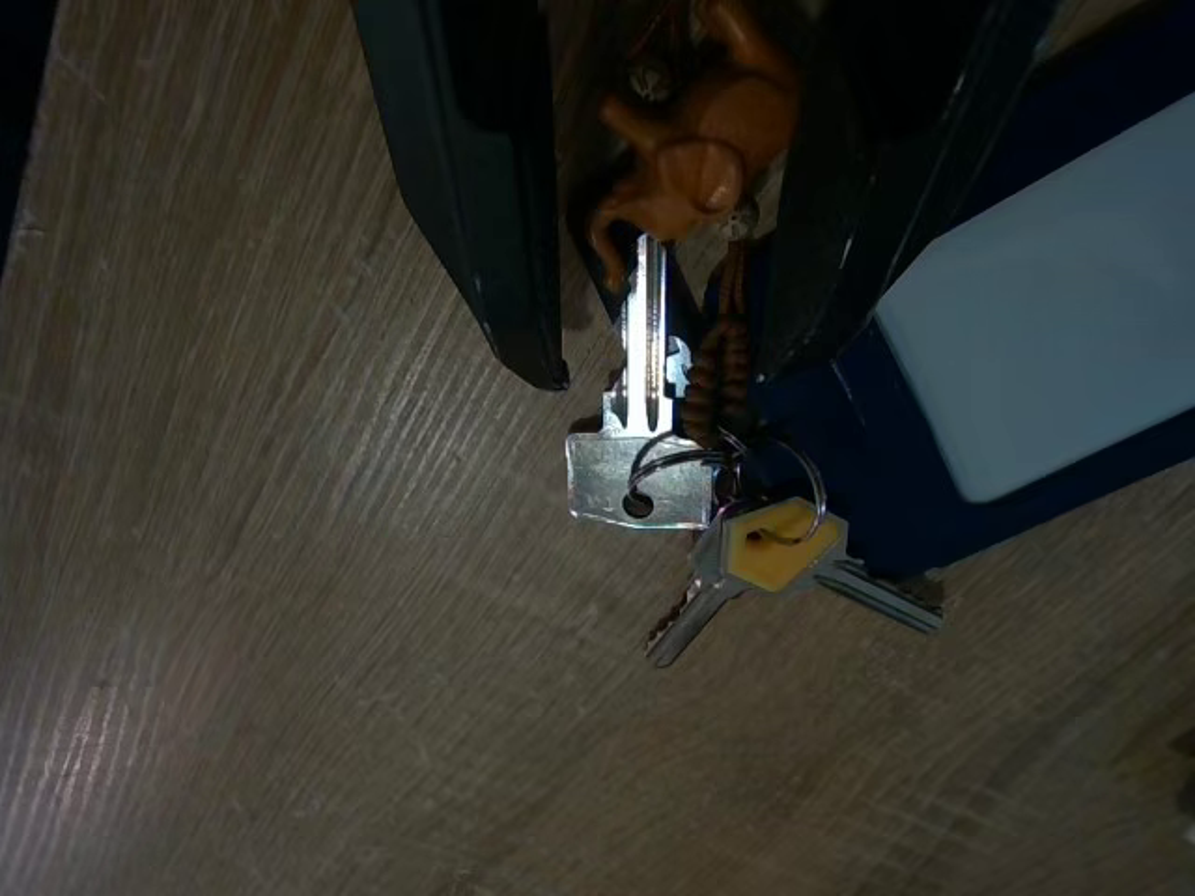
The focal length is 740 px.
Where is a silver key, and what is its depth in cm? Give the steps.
Position in the image: (637, 409)
Edge pixels: (639, 239), (639, 527)
Size in pixels = 527 - 239 = 288 px
Physical size: about 5.0 cm
Distance = focal length * physical size / size in pixels = 740 * 5.0 / 288 = 12.8 cm
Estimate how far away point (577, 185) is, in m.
0.110
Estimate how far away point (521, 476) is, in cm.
13.3
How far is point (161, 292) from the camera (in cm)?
11.5
